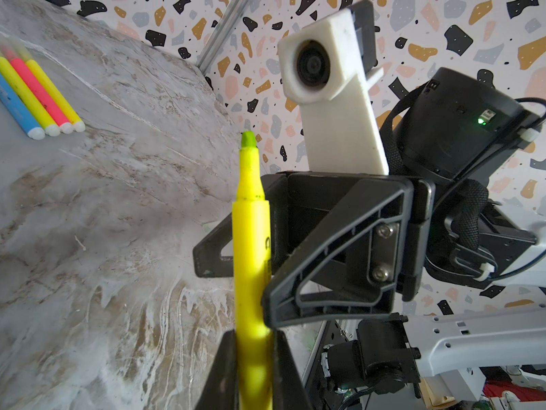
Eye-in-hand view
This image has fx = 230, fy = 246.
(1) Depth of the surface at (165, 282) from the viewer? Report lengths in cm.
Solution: Estimated at 27.3 cm.
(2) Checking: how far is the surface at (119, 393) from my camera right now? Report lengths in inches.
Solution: It's roughly 7.4 in from the lens.
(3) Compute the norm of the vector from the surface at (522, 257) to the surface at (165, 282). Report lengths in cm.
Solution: About 35.2 cm.
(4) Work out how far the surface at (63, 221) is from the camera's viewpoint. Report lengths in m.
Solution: Close to 0.225 m.
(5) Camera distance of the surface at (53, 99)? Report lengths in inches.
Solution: That's 10.9 in.
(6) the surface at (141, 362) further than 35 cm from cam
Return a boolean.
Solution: False
